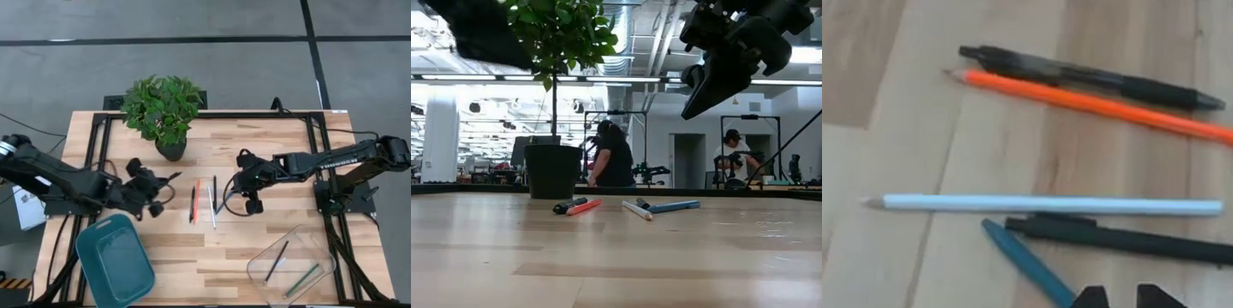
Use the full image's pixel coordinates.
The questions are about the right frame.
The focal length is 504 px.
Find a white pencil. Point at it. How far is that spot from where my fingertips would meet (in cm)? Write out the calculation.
Where the fingertips would meet: at (1122, 302), depth ≈ 10.9 cm
White pencil: at (1049, 205), depth ≈ 24.2 cm
Forward = object depth − fingertip depth = 24.2 − 10.9 = 13.3 cm
Right of the fingertips ≈ -2.2 cm
Down from the fingertips ≈ -2.4 cm
Distance = √(forward² + right² + down²) = √(13.3² + (-2.2)² + (-2.4)²) = 13.7 cm
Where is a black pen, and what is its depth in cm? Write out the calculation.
Location: (1089, 79)
Opposite edges: (959, 53), (1223, 108)
Apparent span = √((1223 − 959)² + (108 − 53)²) = 270 px
Real span ≈ 14.5 cm
Distance from the camera = focal length × real span ÷ apparent span = 504 × 14.5 ÷ 270 = 27.1 cm
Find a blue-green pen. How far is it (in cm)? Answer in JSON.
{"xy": [1040, 283], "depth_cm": 22.8}
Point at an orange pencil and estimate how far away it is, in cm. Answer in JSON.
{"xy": [1111, 107], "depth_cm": 26.2}
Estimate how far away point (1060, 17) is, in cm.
28.6
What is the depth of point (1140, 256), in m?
0.240
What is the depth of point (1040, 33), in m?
0.281
